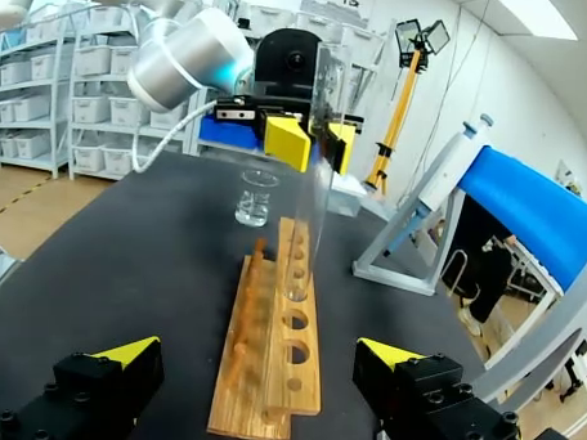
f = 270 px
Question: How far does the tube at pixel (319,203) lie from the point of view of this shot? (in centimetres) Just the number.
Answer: 17.5

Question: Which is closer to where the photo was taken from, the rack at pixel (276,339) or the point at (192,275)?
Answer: rack at pixel (276,339)

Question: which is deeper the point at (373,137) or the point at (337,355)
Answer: point at (373,137)

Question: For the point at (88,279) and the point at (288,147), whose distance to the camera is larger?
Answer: point at (88,279)

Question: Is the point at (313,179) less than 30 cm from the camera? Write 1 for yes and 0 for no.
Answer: 1

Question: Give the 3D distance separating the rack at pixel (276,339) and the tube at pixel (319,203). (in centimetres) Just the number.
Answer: 9.7

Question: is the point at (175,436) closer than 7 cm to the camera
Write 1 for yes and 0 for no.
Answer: 0

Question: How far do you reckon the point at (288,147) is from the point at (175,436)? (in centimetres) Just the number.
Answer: 23.0

